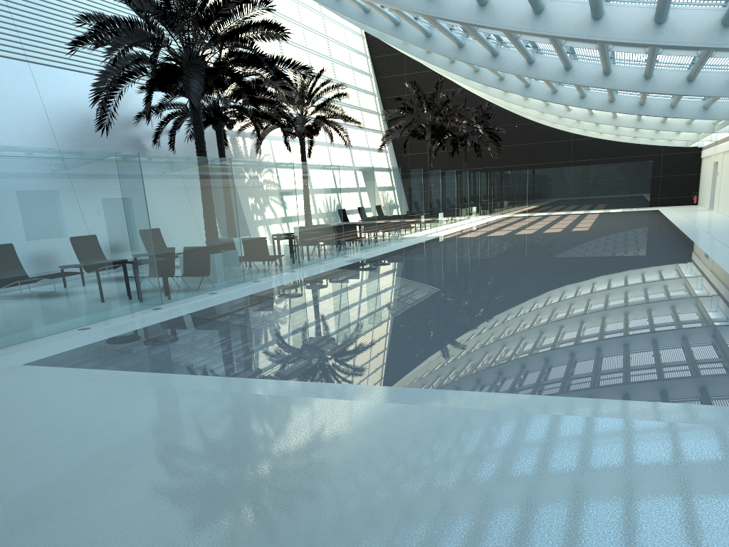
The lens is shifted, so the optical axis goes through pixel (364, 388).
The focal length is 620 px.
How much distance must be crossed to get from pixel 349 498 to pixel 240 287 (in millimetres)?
10339

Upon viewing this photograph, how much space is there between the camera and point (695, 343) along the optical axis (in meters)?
6.74

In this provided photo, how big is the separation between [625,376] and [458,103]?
3903 cm

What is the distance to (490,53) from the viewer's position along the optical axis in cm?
1624

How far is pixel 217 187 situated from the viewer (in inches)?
507

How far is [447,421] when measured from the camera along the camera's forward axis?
4803 millimetres

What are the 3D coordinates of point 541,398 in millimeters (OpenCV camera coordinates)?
(1510, 81, 5296)

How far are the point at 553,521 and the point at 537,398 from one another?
2.16 meters

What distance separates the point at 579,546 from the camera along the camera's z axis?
304 centimetres

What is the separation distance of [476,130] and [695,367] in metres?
34.1

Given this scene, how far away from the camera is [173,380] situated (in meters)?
6.53

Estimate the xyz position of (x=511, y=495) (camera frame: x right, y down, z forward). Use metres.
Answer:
(0.85, 0.61, 3.58)

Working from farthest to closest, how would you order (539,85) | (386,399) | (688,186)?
(688,186) > (539,85) > (386,399)

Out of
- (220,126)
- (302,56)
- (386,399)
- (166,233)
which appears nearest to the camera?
(386,399)

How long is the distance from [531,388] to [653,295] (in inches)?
207

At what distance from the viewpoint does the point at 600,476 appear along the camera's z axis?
3743mm

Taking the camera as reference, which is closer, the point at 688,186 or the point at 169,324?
the point at 169,324

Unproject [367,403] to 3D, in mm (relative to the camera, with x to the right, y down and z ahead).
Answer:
(28, 124, 5330)

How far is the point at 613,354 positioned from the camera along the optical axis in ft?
21.4

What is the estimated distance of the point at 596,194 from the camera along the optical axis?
37455 millimetres

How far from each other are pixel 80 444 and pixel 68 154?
647 centimetres

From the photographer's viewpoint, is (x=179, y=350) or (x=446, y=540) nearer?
(x=446, y=540)
